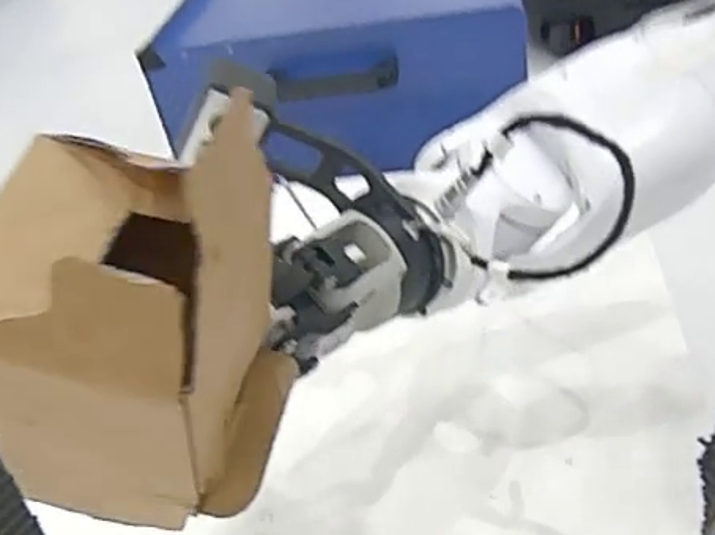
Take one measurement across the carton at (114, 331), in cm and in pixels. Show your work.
True size ≈ 13.9 cm
Opposite edges: (70, 137), (160, 527)
Size in pixels = √((160 − 70)² + (527 − 137)²) = 400 px
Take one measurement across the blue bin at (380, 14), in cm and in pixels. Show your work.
True size ≈ 40.0 cm
Opposite edges: (143, 69), (523, 14)
Size in pixels = √((523 − 143)² + (69 − 14)²) = 384 px
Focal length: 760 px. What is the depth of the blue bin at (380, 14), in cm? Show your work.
Distance from the camera = focal length × true size / size in pixels = 760 × 40.0 / 384 = 79.2 cm
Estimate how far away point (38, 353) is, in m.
0.214
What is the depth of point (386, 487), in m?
0.477
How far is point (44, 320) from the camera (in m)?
0.212
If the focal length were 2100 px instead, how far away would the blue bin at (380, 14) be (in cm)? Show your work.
Distance from the camera = focal length × true size / size in pixels = 2100 × 40.0 / 384 = 218.8 cm
